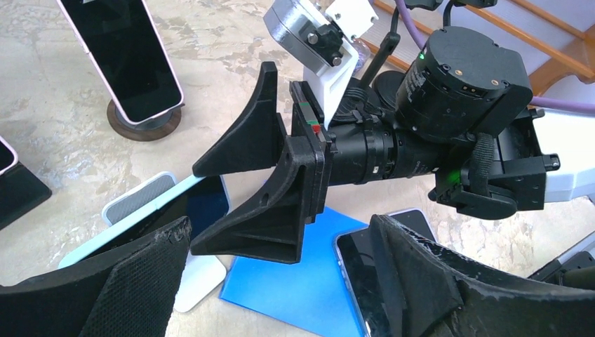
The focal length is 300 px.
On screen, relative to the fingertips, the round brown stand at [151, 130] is higher.
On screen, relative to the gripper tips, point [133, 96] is higher.
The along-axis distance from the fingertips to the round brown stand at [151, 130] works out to 232 millimeters.
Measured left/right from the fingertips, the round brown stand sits 194 millimeters to the left.
